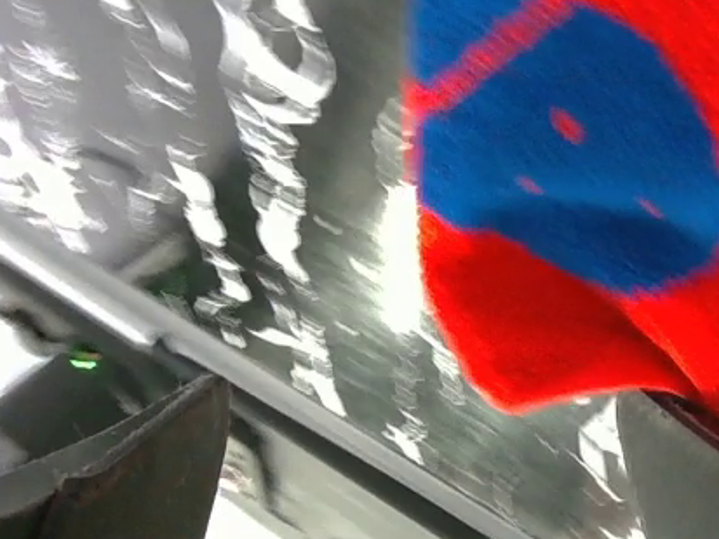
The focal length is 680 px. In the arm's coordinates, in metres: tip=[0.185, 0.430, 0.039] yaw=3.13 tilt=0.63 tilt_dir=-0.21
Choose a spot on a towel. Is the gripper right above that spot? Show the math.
Towel: pixel (695, 96)
Where the gripper would land: (491, 318)
Gap right in the image ≈ 0.035 m
Gap up in the image ≈ 0.070 m
Image right, in the arm's axes = (cos(yaw), sin(yaw)) = (cos(3.13), sin(3.13)) = (-1.000, 0.012)
Image up, in the arm's axes = (-sin(yaw), cos(yaw)) = (-0.012, -1.000)
Move = gap right × image right + gap up × image up = 0.035 × (-1.000, 0.012) + 0.070 × (-0.012, -1.000) = (-0.036, -0.070) m
New position = tip + move = (0.185, 0.430) + (-0.036, -0.070) = (0.149, 0.360) m
Distance to move = √((-0.036)² + (-0.070)²) = 0.079 m
Lined up (within 0.02 m)? 0.079 ≥ 0.02, so no
